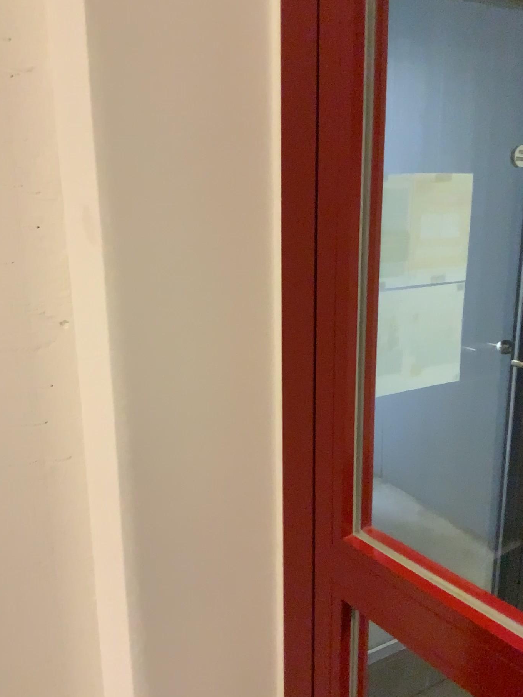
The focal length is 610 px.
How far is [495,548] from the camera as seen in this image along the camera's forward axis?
6.78 feet

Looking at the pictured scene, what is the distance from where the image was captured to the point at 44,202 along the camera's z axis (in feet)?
2.44

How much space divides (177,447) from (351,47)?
21.1 inches

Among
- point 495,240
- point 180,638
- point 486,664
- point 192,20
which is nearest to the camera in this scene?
point 486,664

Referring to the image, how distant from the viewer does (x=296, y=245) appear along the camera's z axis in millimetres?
816

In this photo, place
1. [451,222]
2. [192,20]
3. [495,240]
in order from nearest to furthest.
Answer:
[192,20], [495,240], [451,222]

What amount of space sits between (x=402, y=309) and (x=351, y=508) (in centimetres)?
96

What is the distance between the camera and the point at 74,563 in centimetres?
86

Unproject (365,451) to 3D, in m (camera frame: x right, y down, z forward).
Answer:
(0.14, 0.14, 0.85)

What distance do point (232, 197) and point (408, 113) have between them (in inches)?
95.6

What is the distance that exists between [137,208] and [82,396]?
0.27m

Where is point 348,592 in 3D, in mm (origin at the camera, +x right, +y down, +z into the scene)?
(116, 326, 825)

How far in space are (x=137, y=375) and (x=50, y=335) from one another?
0.43 feet

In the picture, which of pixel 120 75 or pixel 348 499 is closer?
pixel 120 75

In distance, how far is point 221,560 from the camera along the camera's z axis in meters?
0.89

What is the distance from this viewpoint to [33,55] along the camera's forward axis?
2.31 feet

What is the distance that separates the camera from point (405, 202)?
5.44 feet

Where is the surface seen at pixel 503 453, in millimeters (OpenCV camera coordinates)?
(768, 333, 1943)

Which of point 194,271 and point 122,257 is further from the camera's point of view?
point 194,271

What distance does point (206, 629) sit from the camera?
0.91 metres

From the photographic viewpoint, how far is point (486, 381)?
1.42 metres

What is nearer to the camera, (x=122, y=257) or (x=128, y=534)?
(x=122, y=257)

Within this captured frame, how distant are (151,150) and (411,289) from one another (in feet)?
3.70
